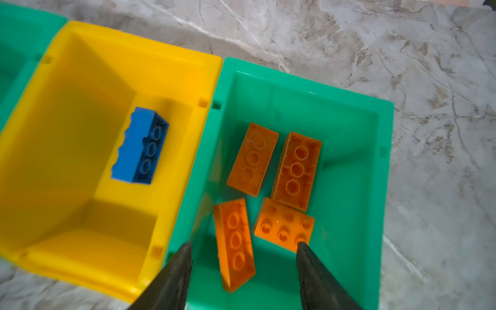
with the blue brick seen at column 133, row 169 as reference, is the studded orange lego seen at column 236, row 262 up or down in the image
down
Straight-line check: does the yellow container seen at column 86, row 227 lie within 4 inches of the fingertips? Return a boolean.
false
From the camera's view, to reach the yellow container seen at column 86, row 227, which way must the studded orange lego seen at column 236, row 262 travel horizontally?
left
